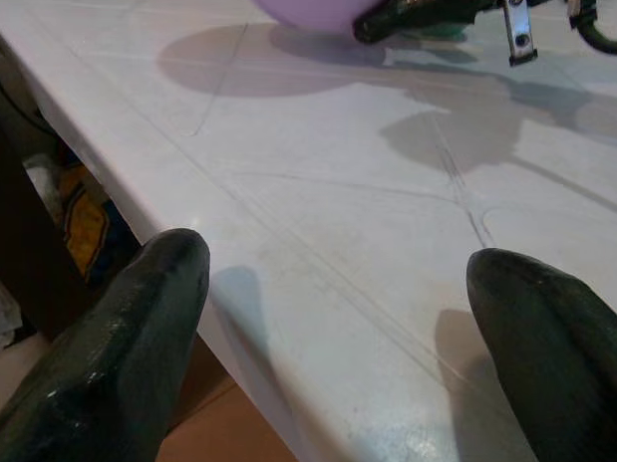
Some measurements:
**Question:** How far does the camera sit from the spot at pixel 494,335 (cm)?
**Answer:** 8.8

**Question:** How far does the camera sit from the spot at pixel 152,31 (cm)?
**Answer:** 29.7

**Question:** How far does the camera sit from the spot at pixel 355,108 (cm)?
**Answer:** 21.0

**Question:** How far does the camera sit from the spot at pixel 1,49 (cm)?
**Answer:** 30.6

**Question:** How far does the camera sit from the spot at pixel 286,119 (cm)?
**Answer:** 19.9

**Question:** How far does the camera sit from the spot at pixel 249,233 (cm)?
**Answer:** 13.8

